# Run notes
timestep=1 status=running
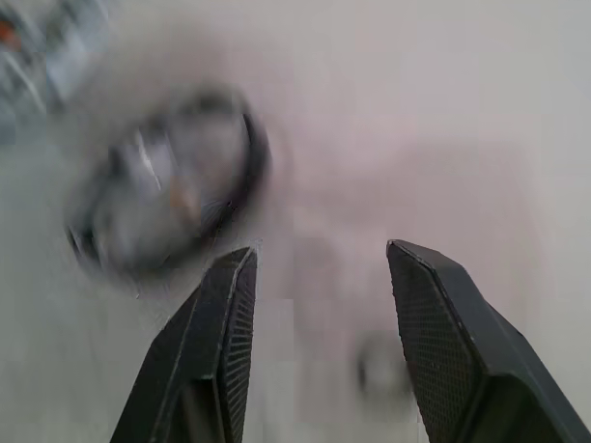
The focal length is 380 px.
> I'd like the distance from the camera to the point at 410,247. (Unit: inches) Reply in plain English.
Depth: 3.7in.
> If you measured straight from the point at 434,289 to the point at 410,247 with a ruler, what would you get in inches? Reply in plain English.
Looks like 0.9in.
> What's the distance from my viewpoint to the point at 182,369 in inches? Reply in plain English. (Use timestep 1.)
Close to 2.4in.
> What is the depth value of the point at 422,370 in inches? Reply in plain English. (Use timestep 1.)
3.0in.
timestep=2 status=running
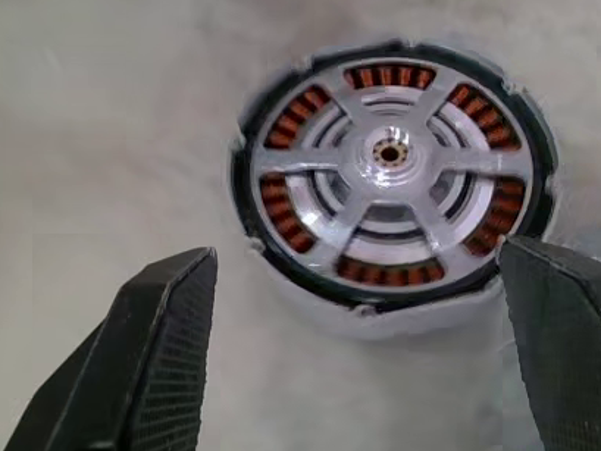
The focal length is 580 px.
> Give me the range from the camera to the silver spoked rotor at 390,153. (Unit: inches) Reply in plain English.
I'd say 6.9in.
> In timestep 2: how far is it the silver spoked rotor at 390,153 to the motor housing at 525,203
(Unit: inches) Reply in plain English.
It comes to 1.6in.
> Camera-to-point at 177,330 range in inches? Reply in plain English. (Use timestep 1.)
Roughly 2.6in.
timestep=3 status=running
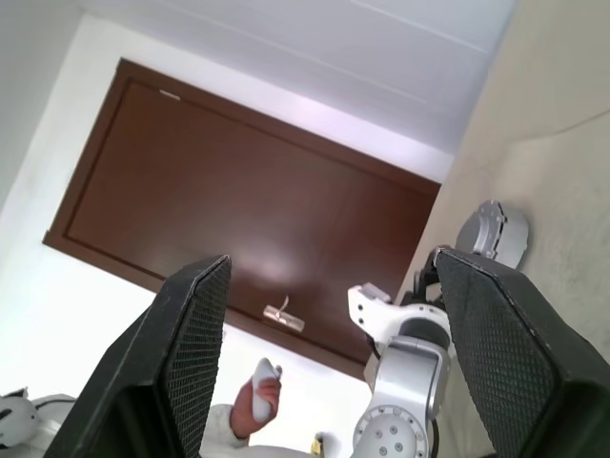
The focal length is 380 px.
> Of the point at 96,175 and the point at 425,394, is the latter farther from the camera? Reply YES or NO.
NO
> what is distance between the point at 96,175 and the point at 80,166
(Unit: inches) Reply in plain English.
About 2.7in, straight-line.
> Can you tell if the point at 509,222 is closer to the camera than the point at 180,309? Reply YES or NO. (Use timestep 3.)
NO
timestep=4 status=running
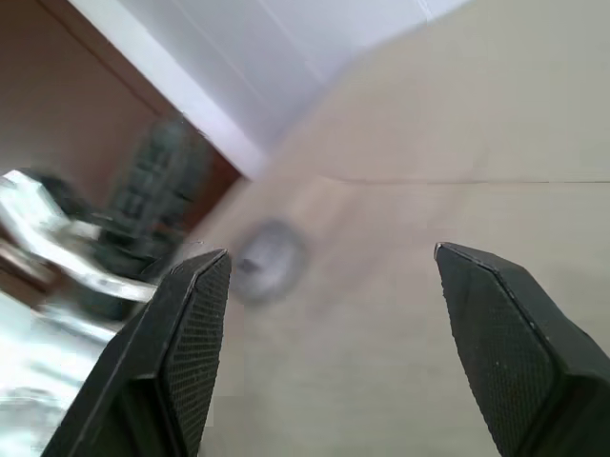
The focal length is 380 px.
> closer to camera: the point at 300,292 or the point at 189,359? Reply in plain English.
It's the point at 189,359.
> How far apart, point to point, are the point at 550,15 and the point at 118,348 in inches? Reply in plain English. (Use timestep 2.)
About 8.8in apart.
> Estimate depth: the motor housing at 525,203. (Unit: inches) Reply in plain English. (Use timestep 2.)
The motor housing at 525,203 sits about 6.3in away.
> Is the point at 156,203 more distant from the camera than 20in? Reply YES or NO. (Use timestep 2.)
NO
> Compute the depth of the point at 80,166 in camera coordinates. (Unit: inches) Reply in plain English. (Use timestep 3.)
That's 54.2in.
